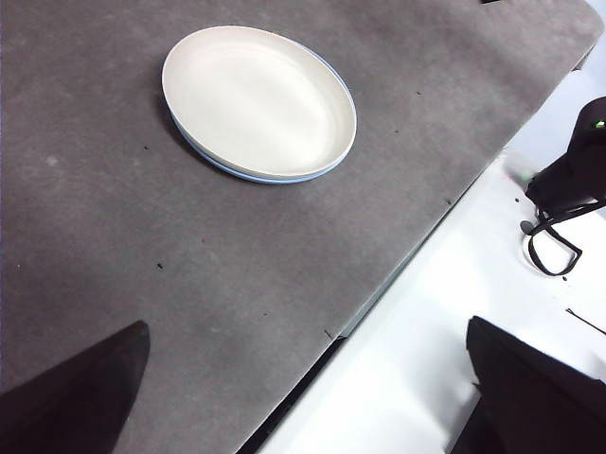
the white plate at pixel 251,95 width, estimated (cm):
20.2
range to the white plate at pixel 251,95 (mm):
470
